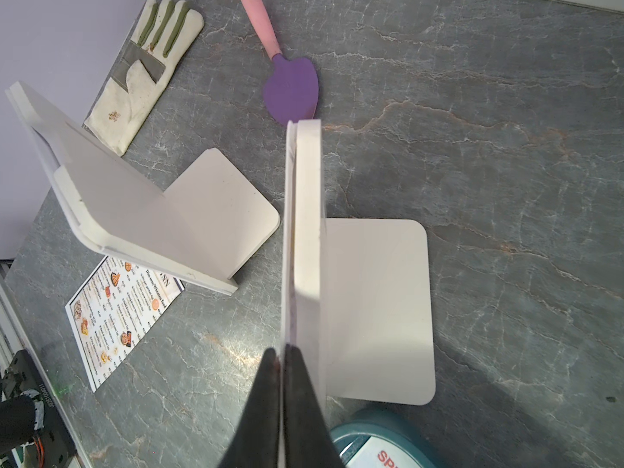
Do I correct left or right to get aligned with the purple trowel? Right
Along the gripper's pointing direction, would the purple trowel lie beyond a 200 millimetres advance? Yes
